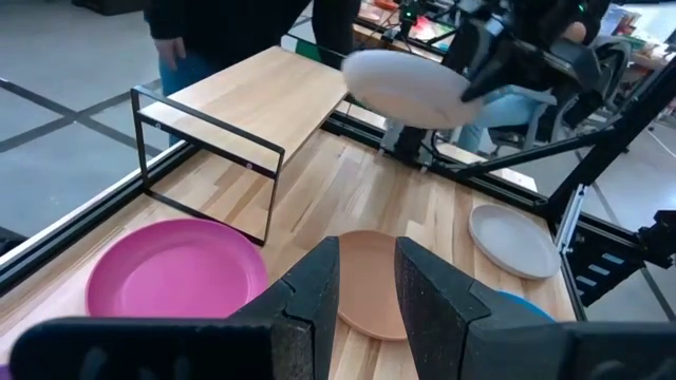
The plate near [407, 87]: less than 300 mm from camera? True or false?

false

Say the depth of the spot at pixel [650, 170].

3414 mm

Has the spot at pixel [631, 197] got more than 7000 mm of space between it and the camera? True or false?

false

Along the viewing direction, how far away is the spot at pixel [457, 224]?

681 mm

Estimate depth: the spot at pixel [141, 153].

475 mm

